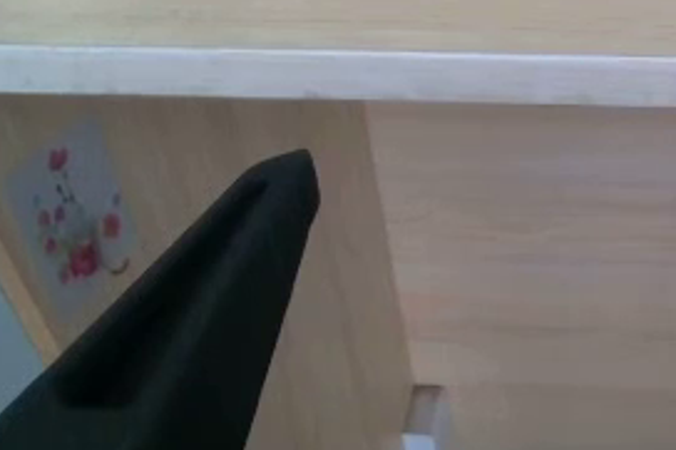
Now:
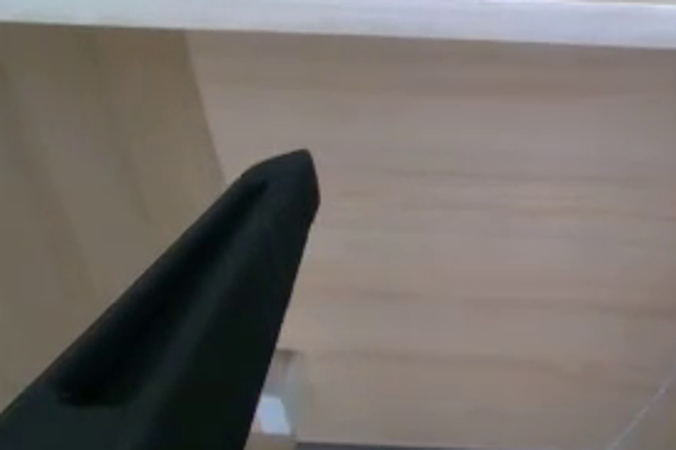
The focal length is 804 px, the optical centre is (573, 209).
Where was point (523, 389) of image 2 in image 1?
out of view
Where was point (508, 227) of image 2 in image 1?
out of view
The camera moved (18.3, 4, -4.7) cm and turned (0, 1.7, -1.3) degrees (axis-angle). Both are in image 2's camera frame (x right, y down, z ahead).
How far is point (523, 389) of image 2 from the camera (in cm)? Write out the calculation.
In image 1: out of view, so can't triangulate
Estimated depth ≈ 117.5 cm
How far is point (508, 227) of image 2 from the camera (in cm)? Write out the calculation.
In image 1: out of view, so can't triangulate
Estimated depth ≈ 98.4 cm
